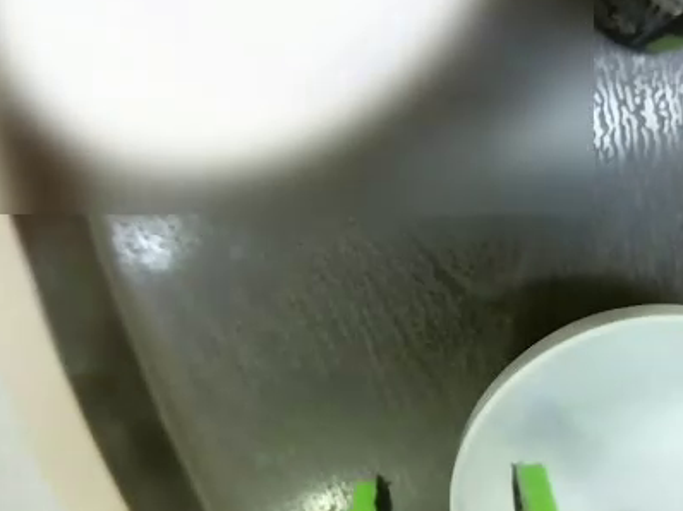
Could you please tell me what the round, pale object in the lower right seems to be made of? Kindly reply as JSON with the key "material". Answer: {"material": "smooth, hard material, possibly ceramic or plastic"}
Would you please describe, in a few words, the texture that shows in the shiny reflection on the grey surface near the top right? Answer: Fine, wavy ripples
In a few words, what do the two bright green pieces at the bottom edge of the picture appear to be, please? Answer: The gripper's fingertips
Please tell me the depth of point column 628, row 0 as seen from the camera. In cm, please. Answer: 13.0
